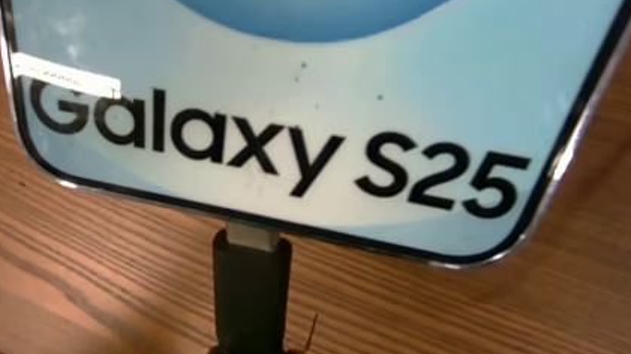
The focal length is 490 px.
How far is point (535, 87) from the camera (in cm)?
5.3
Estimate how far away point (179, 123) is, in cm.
6.3
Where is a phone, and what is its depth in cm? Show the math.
Location: (318, 78)
Edge pixels: (11, 93), (600, 93)
Apparent size = 600 − 11 = 589 px
Real size ≈ 7.1 cm
Depth = focal length × real size / apparent size = 490 × 7.1 / 589 = 5.9 cm
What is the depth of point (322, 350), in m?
0.345
